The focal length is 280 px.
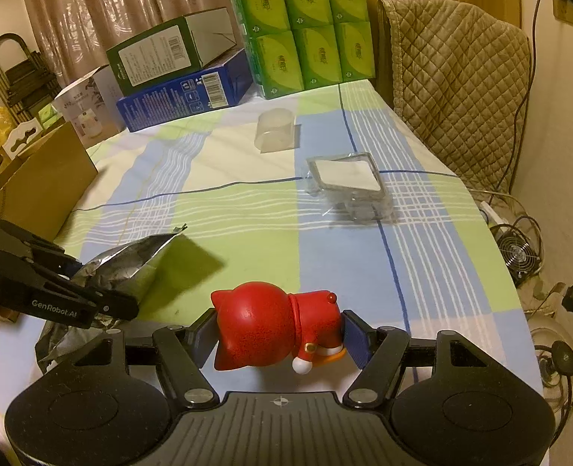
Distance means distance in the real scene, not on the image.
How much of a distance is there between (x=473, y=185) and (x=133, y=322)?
845 millimetres

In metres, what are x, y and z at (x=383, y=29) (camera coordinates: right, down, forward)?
(0.211, -0.442, 0.460)

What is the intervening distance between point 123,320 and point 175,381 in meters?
0.202

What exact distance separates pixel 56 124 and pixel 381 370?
5.110ft

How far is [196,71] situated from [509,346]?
607 millimetres

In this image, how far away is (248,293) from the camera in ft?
0.390

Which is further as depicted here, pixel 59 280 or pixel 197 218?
pixel 197 218

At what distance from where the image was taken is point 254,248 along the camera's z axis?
253 millimetres

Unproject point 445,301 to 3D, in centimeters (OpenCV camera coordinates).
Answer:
(12.0, 4.9, 18.1)

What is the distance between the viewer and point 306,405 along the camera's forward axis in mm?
53

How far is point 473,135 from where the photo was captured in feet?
1.898

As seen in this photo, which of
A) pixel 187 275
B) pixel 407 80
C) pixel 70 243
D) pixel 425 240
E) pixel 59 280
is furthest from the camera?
pixel 407 80

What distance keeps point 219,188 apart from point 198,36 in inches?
14.13

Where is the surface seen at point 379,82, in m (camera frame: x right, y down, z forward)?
(0.216, -0.352, 0.560)

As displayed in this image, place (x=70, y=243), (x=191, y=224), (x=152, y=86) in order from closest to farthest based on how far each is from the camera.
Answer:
1. (x=191, y=224)
2. (x=70, y=243)
3. (x=152, y=86)

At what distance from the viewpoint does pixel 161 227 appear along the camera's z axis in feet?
0.985

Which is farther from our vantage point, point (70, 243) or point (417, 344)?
point (70, 243)

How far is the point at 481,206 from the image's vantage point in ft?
1.874

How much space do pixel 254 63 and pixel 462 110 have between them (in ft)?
1.643

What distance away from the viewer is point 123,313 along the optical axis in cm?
19.5

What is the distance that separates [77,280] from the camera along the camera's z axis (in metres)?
0.176

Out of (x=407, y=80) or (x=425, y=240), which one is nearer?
(x=425, y=240)

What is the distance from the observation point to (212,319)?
4.59 inches
